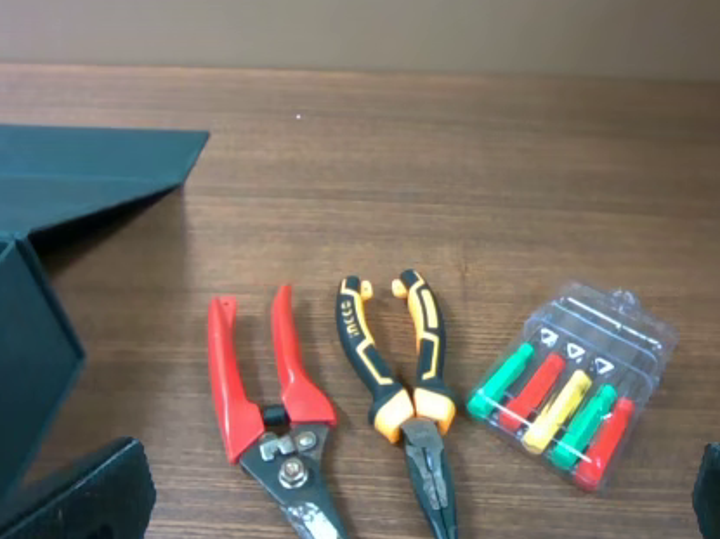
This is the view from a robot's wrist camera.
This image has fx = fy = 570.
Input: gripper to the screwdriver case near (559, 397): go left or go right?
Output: Easy: right.
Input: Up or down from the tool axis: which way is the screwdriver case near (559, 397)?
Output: Go down.
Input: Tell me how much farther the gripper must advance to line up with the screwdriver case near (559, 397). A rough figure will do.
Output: Around 6 in to go.
